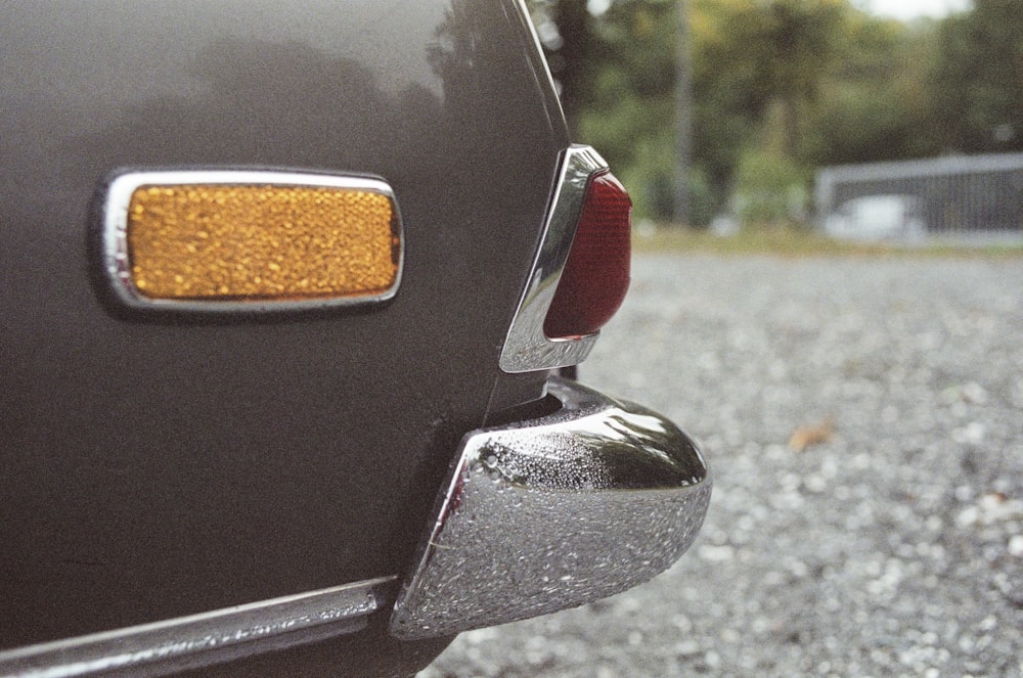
how far away is the chrome taillight bezel at (x=550, y=270) from the camera in this shot
In millimetres, please. Tell me briefly. Roughly 607 mm from the viewpoint.
Which is closest to the camera between the orange textured lens at (x=261, y=241) and the red taillight at (x=594, y=264)? Answer in a sentence. The nearer one is the orange textured lens.
For this image, is the camera closer to the point at (x=64, y=251) or not, when compared with the point at (x=433, y=396)? yep
What distance is the point at (x=458, y=578) from the camera at, in millimetres? Tell me briefly. 559 mm, roughly.
Now find how far the chrome taillight bezel at (x=550, y=270) is from the red taillight at (x=594, y=264). In millimetres, please. Tell me briefly. ~27 mm
